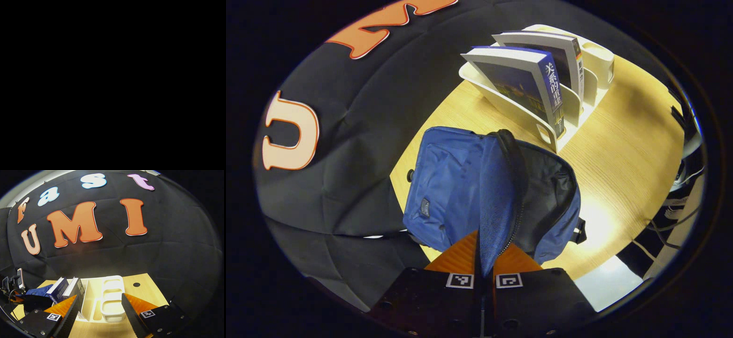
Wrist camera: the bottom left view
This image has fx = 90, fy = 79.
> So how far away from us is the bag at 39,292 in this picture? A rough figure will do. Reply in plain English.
In this image, the depth of the bag at 39,292 is roughly 38 cm.
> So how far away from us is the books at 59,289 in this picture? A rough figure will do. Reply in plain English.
In this image, the depth of the books at 59,289 is roughly 29 cm.
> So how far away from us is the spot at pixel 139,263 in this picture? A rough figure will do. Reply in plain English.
In this image, the depth of the spot at pixel 139,263 is roughly 65 cm.
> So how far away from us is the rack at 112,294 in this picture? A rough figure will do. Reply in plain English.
In this image, the depth of the rack at 112,294 is roughly 32 cm.
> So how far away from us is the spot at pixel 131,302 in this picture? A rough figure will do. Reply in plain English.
In this image, the depth of the spot at pixel 131,302 is roughly 11 cm.
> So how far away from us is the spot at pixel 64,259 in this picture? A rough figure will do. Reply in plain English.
In this image, the depth of the spot at pixel 64,259 is roughly 57 cm.
